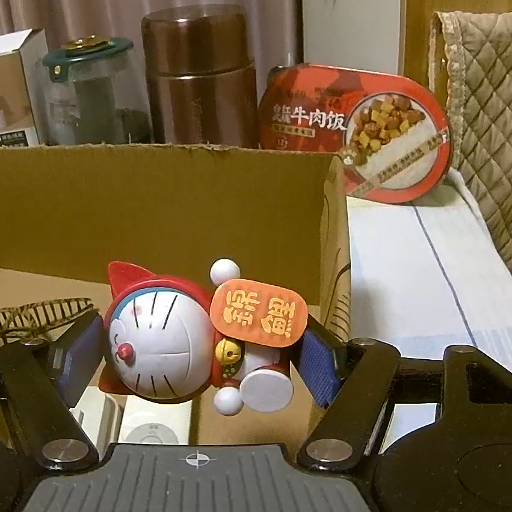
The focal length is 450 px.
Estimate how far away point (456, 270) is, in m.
0.34
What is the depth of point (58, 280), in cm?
38.0
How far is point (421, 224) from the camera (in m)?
0.40
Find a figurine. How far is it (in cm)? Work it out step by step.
Location: (175, 341)
Opposite edges: (105, 314), (286, 348)
Span in pixels = √((286 - 105)² + (348 - 314)²) = 184 px
Real span ≈ 5.4 cm
Depth = focal length × real span / span in pixels = 450 × 5.4 / 184 = 13.2 cm
